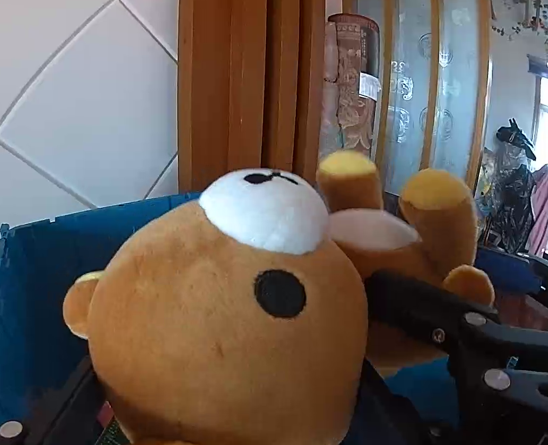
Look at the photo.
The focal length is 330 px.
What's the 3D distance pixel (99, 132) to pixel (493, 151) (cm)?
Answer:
about 369.1 centimetres
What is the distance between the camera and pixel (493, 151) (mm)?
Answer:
about 2994 millimetres
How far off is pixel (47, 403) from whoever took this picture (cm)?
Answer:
about 6.2 centimetres
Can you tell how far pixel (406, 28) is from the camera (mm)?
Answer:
about 1185 millimetres
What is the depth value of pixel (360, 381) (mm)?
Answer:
about 91 millimetres
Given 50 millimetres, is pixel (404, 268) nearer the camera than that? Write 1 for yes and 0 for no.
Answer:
0
